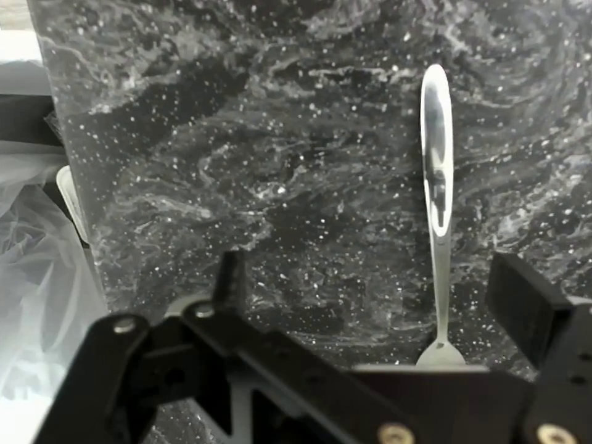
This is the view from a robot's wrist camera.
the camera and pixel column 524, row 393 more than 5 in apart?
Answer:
No.
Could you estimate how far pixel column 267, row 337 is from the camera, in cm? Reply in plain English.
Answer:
In camera coordinates, pixel column 267, row 337 has a depth of 9.7 cm.
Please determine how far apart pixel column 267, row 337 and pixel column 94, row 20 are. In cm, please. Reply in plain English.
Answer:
Between pixel column 267, row 337 and pixel column 94, row 20, the distance is 15.5 cm.
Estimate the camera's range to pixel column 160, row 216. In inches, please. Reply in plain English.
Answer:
In this image, the depth of pixel column 160, row 216 is roughly 8.3 in.
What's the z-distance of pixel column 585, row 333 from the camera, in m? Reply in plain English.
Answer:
Pixel column 585, row 333 is at a depth of 0.103 m.
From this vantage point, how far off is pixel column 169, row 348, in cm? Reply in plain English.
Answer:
Looking through the camera, pixel column 169, row 348 is about 11.0 cm away.
